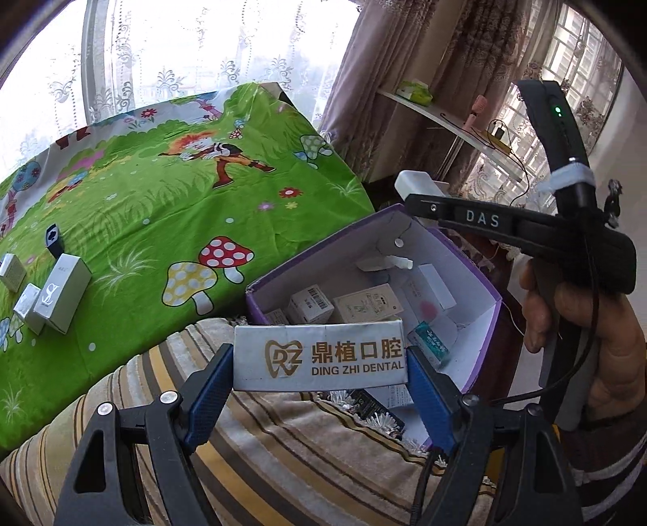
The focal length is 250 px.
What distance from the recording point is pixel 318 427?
125 mm

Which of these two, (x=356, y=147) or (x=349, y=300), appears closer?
(x=349, y=300)

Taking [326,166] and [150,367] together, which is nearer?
[150,367]

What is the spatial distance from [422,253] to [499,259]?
4.903ft

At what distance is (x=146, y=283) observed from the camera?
0.739ft

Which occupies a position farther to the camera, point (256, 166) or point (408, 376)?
point (256, 166)

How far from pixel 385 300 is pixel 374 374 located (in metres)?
0.257

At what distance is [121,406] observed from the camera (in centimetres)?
10.7

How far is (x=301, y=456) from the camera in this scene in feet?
0.338

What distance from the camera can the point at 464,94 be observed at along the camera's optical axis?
95.8cm

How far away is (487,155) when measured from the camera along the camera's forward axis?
65.1 cm

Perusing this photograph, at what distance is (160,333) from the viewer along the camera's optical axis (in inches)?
7.94

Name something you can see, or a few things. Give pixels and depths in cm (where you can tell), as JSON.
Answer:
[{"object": "dark blue box", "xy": [54, 239]}, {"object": "green cartoon tablecloth", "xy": [162, 210], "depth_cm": 29.0}, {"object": "striped cushion", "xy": [283, 453], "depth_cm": 10.3}, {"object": "white SL carton", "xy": [60, 293]}, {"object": "purple box", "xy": [480, 284], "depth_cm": 34.8}]

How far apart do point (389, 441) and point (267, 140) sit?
491 mm

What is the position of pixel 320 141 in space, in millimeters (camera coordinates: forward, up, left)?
(409, 255, -3)

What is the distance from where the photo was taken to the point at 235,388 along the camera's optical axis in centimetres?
9.7

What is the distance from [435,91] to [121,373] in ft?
5.799

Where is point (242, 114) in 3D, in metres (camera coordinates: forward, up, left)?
(0.461, 0.378, 0.176)
